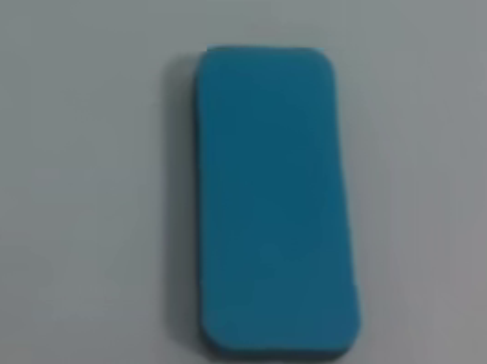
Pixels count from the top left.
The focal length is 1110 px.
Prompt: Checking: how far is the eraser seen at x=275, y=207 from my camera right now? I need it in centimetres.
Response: About 34.2 centimetres from the camera.

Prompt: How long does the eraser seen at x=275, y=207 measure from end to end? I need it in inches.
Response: It's about 4.0 inches long.

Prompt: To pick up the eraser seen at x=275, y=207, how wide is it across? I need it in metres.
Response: About 0.047 metres, judging by the image.

